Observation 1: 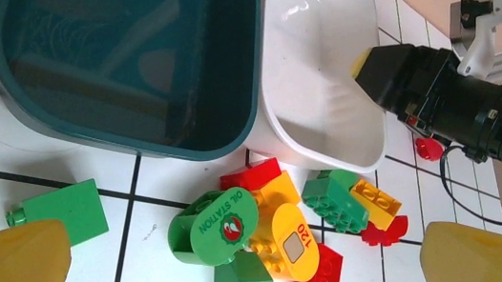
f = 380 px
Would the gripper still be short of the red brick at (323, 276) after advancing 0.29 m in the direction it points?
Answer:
no
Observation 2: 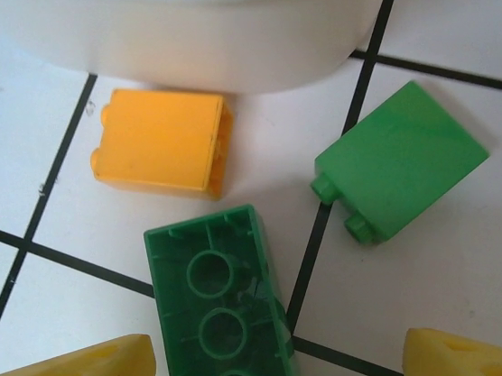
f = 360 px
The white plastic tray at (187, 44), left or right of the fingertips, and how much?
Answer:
left: 0.023 m
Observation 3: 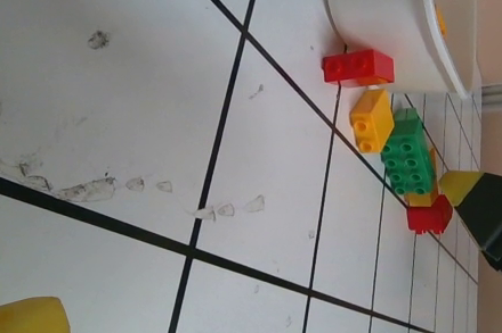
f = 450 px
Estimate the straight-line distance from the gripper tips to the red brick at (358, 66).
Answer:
0.192 m
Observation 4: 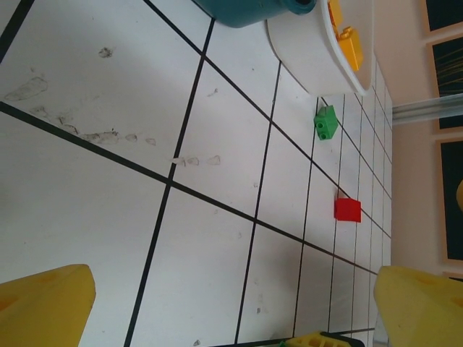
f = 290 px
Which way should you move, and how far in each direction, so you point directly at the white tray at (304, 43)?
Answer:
right: 0.066 m, then up: 0.064 m
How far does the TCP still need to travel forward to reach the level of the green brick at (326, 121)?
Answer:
0.287 m
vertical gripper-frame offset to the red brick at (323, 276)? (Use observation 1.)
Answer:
down: 0.204 m
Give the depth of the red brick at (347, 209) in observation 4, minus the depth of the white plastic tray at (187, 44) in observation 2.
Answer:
0.308 m
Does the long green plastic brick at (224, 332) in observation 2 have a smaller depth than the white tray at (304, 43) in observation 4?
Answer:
yes
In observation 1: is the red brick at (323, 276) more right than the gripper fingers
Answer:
yes
